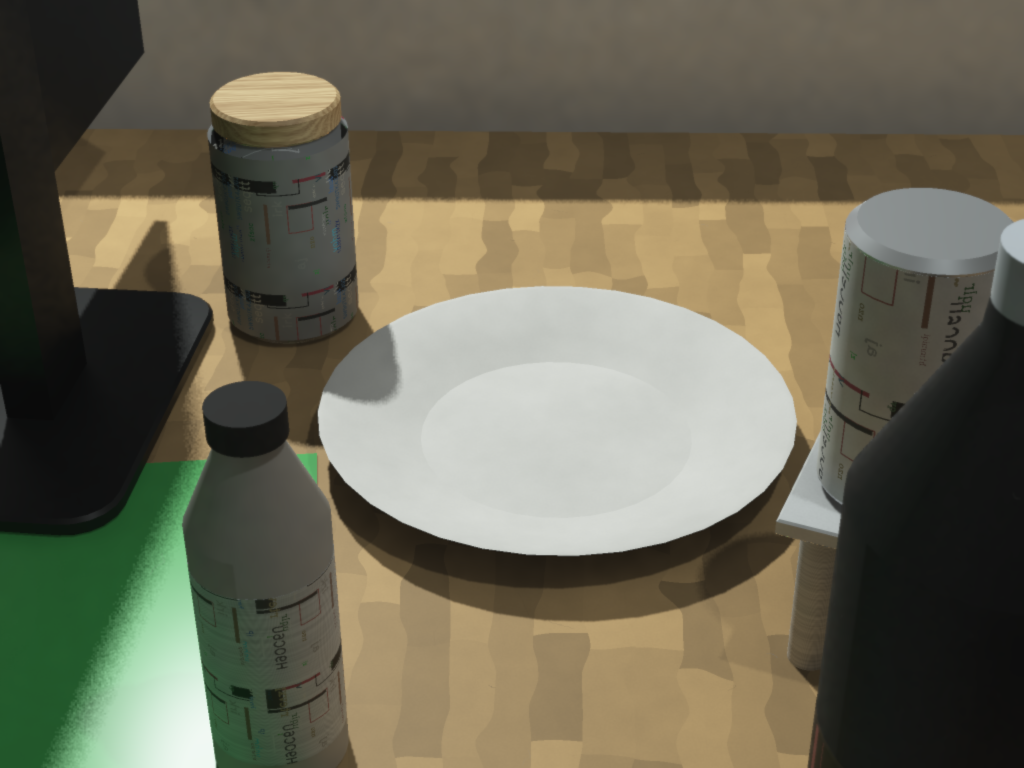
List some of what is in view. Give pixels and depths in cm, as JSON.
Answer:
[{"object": "bottle", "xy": [264, 590], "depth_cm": 61.2}]

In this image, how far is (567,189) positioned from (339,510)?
0.369 metres

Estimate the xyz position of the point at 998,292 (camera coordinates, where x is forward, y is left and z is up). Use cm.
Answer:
(40.6, -11.8, 2.2)

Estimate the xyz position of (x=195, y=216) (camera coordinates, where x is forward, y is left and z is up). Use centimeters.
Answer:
(108.5, 20.5, 10.8)

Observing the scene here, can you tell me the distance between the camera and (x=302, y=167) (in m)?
0.891

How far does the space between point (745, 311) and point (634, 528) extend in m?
0.236

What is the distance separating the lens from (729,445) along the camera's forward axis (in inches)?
33.51

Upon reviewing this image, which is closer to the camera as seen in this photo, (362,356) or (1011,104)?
(362,356)

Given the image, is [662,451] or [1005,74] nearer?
[662,451]

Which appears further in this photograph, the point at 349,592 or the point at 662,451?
the point at 662,451

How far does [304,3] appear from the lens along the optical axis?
3.750ft

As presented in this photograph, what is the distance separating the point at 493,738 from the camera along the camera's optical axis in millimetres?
695

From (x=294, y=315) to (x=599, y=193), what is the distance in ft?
0.867

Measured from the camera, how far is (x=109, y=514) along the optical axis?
0.811m

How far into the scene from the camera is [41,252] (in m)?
0.841

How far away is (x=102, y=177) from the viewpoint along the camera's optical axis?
44.59 inches

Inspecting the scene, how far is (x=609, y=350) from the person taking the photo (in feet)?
3.058

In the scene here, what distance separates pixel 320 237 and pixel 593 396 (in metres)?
0.173
